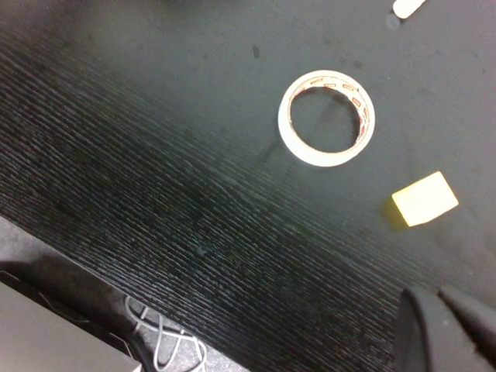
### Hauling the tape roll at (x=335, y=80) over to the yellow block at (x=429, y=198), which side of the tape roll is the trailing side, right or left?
left

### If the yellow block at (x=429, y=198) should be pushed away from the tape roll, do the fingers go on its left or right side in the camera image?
left

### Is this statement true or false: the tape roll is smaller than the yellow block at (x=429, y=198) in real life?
false

